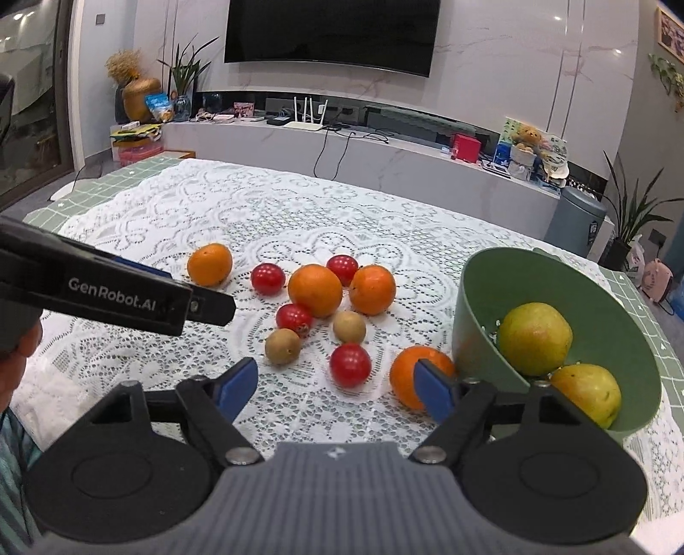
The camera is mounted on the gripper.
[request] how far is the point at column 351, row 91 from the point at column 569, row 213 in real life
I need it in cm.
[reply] 129.1
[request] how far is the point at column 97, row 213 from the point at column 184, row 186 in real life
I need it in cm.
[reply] 16.6
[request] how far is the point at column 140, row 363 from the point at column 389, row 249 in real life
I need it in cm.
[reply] 30.1
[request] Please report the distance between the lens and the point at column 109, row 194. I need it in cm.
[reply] 46.3
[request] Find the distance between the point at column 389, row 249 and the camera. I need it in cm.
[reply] 39.1
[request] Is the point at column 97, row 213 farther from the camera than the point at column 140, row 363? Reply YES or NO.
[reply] YES
